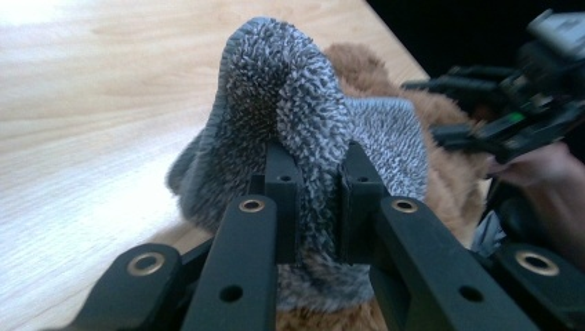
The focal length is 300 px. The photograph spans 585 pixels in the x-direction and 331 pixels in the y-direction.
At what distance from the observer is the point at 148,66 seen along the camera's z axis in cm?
24.4

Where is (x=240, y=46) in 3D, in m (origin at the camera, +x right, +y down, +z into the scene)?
(-0.017, -0.038, 0.095)

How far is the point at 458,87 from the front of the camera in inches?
11.25

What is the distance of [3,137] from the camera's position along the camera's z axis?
0.563 ft

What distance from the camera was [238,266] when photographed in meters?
0.06

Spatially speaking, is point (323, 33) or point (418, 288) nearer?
point (418, 288)

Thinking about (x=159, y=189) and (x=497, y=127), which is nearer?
(x=159, y=189)

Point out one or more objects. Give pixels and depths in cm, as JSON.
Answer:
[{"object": "fuzzy grey sock", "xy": [311, 138], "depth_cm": 9.2}, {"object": "brown bear", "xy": [446, 174], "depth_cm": 22.7}]

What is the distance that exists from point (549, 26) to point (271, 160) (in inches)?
10.43

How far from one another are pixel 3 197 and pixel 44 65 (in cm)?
9.6

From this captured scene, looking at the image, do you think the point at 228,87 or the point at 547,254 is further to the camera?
the point at 228,87

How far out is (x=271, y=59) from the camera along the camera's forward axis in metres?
0.09

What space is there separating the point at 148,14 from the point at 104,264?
219mm

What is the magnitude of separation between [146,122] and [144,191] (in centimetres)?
5.5

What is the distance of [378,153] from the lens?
136 millimetres

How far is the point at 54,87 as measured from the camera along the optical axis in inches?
7.82

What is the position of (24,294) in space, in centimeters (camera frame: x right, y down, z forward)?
(-13.2, 6.3, 14.7)

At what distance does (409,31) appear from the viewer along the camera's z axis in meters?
0.65
